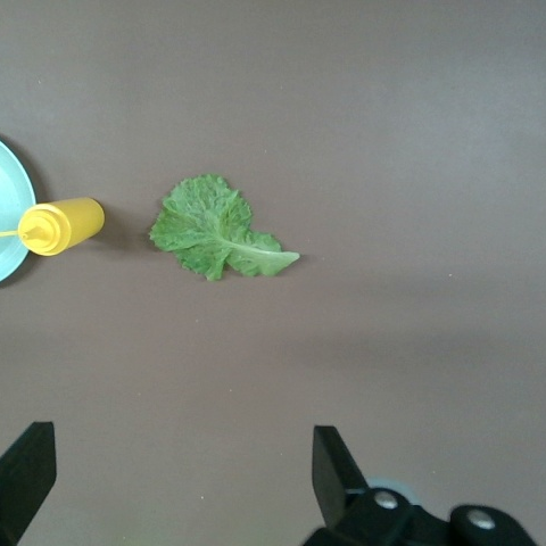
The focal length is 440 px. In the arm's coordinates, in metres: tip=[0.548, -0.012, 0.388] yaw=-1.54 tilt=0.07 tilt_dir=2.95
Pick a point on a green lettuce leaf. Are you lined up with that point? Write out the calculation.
Green lettuce leaf: at (205, 218)
Going straight down, the gripper lands at: (209, 265)
Gap right in the image: about -0.004 m
Gap up in the image: about 0.057 m
Image right, in the arm's axes = (cos(yaw), sin(yaw)) = (cos(-1.54), sin(-1.54)) = (0.031, -1.000)
Image up, in the arm's axes = (-sin(yaw), cos(yaw)) = (1.000, 0.031)
Move = gap right * image right + gap up * image up = -0.004 * (0.031, -1.000) + 0.057 * (1.000, 0.031) = (0.057, 0.006) m
Goal = tip + move = (0.548, -0.012) + (0.057, 0.006) = (0.605, -0.006) m
Distance to move = sqrt(0.057^2 + 0.006^2) = 0.057 m
Lined up (within 0.02 m)? 0.057 >= 0.02, so no
